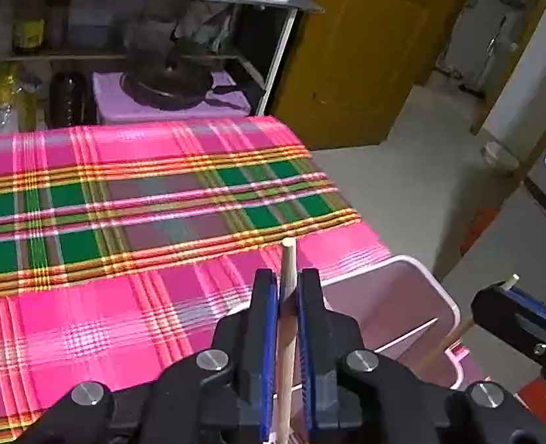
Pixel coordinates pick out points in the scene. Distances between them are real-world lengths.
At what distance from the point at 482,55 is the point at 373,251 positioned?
3.78 metres

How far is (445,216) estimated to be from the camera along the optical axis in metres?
1.87

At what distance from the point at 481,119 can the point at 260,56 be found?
2122 millimetres

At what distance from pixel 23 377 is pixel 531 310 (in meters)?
0.33

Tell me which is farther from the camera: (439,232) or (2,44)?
(439,232)

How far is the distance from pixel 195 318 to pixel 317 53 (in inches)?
53.61

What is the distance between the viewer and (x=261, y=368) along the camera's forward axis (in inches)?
3.28

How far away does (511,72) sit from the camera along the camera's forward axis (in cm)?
243.2

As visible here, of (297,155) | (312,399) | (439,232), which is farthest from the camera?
(439,232)

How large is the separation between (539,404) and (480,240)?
0.61m

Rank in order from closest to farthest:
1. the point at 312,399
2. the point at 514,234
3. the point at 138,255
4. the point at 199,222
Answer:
the point at 312,399 → the point at 138,255 → the point at 199,222 → the point at 514,234

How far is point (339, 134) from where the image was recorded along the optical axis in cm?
191.9

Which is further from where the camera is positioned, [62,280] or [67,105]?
[67,105]

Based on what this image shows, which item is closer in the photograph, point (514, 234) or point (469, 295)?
point (514, 234)

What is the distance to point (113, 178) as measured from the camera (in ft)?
1.44

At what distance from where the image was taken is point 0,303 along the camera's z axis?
0.949 ft

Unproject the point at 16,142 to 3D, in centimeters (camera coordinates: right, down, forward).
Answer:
(-32.5, -9.0, 42.6)

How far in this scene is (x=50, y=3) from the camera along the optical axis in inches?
41.67

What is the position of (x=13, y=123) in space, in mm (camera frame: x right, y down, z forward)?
(-909, -315, 1164)

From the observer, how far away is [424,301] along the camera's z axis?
269 millimetres

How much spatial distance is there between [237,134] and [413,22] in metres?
1.43

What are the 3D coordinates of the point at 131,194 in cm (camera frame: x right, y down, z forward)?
(-15.8, -2.8, 43.1)

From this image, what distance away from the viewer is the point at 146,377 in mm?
295
